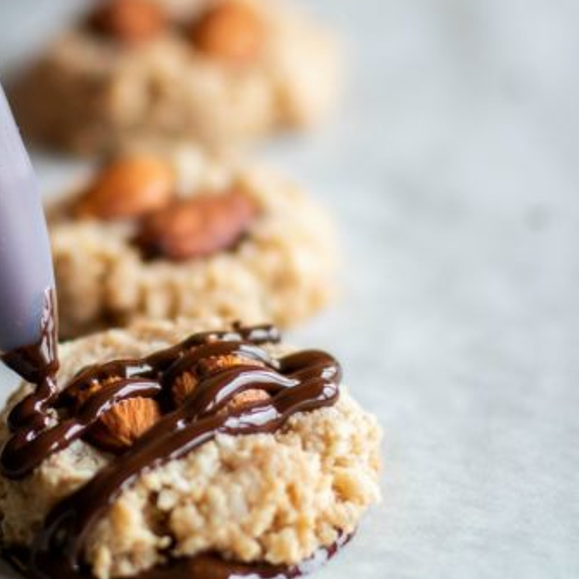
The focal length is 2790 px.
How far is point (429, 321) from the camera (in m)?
0.474
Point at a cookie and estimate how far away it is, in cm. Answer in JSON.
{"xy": [176, 464], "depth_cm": 38.8}
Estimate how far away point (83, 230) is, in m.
0.479
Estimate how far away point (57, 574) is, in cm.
38.3
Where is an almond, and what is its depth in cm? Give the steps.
Pixel: (197, 226)
Edge pixels: (138, 243), (257, 207)
Apparent size = √((257 − 138)² + (243 − 207)²) = 124 px
Physical size ≈ 2.1 cm
Distance = focal length × physical size / apparent size = 2790 × 2.1 / 124 = 47.2 cm
